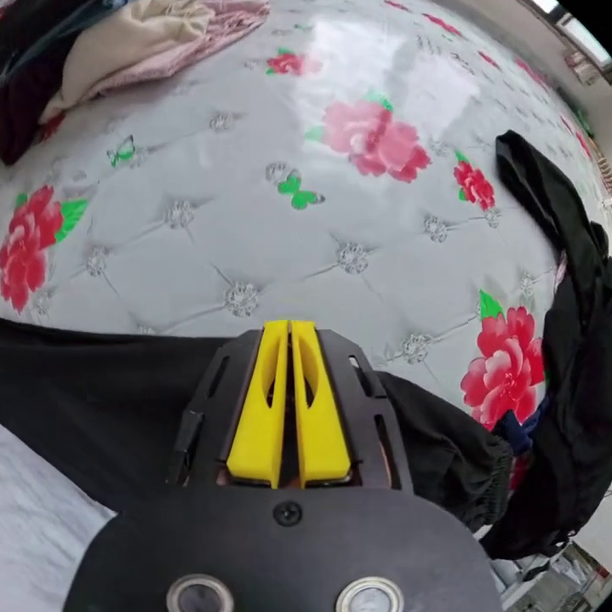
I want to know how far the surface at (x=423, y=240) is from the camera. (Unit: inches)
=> 11.8
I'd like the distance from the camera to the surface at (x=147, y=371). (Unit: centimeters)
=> 23.4
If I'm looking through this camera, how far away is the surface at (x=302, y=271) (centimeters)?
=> 27.6
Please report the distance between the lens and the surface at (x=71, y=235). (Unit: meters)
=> 0.241
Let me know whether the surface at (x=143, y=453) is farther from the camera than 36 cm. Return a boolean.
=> false
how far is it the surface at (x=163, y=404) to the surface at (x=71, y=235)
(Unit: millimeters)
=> 293
